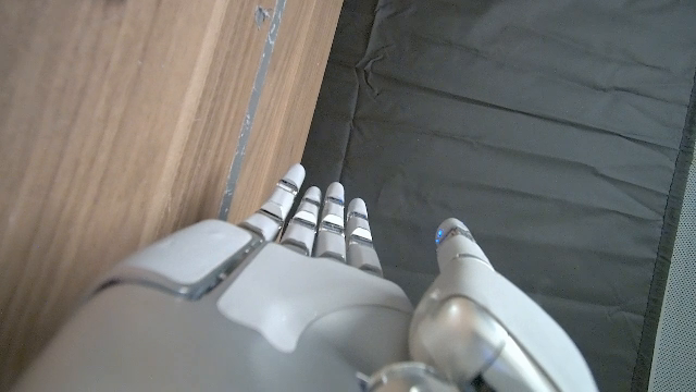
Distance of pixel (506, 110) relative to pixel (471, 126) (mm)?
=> approx 88 mm
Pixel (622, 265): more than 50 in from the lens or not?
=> No.
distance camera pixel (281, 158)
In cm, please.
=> 35.9 cm or so.
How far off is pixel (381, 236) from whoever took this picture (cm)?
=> About 53.5 cm.
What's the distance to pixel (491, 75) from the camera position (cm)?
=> 55.5 cm from the camera.
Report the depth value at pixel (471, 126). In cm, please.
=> 55.0 cm from the camera.
